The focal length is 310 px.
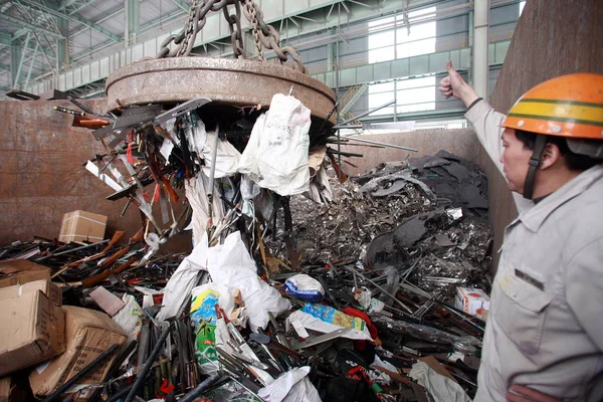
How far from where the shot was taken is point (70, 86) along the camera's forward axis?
17016mm

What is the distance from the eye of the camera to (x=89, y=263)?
4.23m

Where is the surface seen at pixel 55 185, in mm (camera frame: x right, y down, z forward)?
(-3952, -251, 4949)

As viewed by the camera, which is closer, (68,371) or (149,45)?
(68,371)

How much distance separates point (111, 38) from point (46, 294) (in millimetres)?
20735

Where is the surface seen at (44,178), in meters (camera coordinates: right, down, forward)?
(-4.07, -0.36, 4.88)

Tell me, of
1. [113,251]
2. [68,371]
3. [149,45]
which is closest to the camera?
[68,371]

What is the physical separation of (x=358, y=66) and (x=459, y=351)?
47.3ft

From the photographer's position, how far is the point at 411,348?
2.82m

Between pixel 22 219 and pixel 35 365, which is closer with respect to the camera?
pixel 35 365

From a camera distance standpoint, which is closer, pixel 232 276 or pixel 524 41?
pixel 232 276

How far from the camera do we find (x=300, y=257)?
5.31 m

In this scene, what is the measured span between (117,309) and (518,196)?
295 centimetres

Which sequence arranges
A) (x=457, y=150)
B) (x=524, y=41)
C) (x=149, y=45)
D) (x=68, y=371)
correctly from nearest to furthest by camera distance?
1. (x=68, y=371)
2. (x=524, y=41)
3. (x=457, y=150)
4. (x=149, y=45)

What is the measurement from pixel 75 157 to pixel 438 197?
6.44 meters

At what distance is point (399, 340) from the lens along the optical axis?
9.49 ft

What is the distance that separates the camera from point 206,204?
2.86 meters

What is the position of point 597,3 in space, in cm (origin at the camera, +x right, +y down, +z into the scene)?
(149, -99, 154)

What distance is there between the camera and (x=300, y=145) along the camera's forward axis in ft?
7.40

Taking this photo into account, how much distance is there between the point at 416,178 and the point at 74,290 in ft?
20.0

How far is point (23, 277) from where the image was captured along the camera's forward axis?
2877 mm

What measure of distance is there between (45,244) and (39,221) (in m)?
0.56

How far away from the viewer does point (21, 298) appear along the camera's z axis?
1881mm
